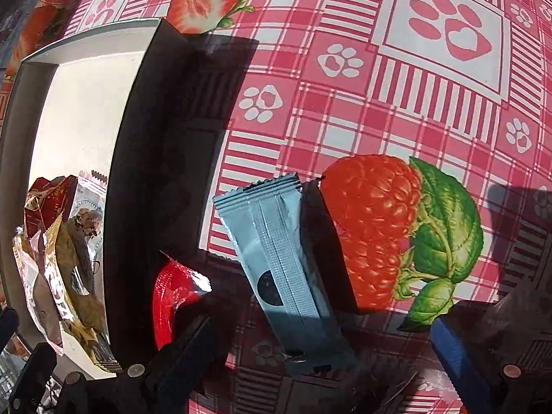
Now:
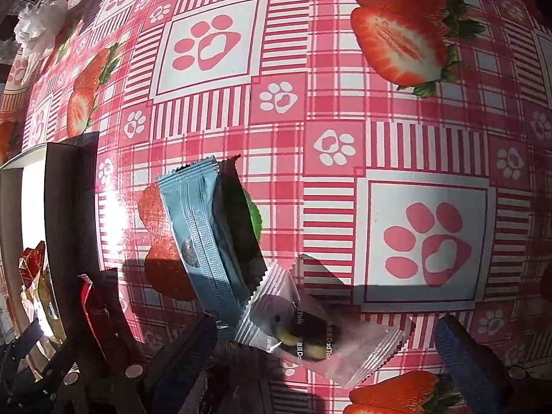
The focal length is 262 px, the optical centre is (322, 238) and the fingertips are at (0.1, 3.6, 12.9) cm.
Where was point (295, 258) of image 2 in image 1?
[493, 288]
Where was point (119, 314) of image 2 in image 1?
[216, 312]
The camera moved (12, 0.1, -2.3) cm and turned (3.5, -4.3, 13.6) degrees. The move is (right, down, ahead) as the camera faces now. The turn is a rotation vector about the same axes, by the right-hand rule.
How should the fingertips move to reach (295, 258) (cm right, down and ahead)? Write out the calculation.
Same point in image 1: (493, 288)
Lens distortion: too large to triangulate
Depth by eye ~ 13.6 cm
Right of the camera = (x - centre x) * depth / focal length = (295 - 322) * 13.6 / 262 = -1.4 cm
Down from the camera = (y - centre y) * depth / focal length = (258 - 238) * 13.6 / 262 = 1.0 cm
From the fingertips = (right, down, depth) - fingertips = (-1.4, 1.0, 13.6) - (0.1, 3.6, 12.9) = (-1.5, -2.6, 0.7) cm
Is that point where the fingertips would close? no
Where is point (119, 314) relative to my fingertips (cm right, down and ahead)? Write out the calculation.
Same point in image 1: (216, 312)
Lens distortion: too large to triangulate
Depth by eye ~ 15.0 cm
Right of the camera ~ -15.7 cm
Down from the camera ~ 5.8 cm
From the fingertips = (right, down, depth) - fingertips = (-15.7, 5.8, 15.0) - (0.1, 3.6, 12.9) = (-15.8, 2.2, 2.1) cm
Is that point where the fingertips would close? no
